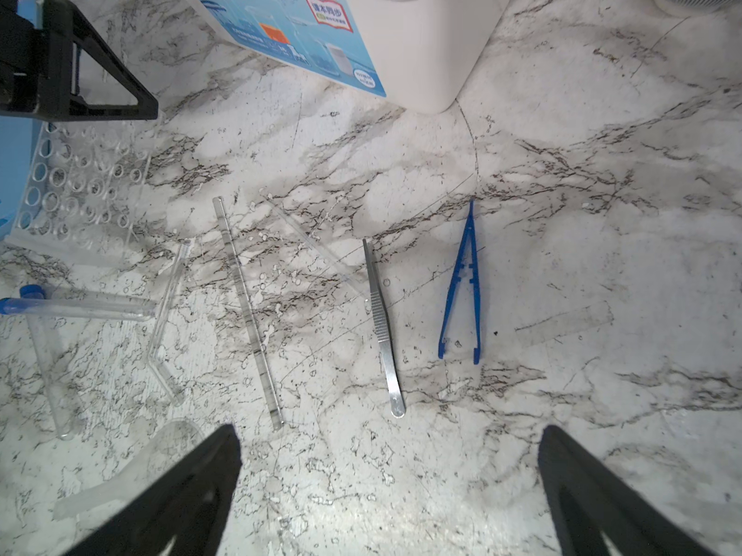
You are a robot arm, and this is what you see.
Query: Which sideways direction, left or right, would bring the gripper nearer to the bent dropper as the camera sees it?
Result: Left.
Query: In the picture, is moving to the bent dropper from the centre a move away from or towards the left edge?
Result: Towards.
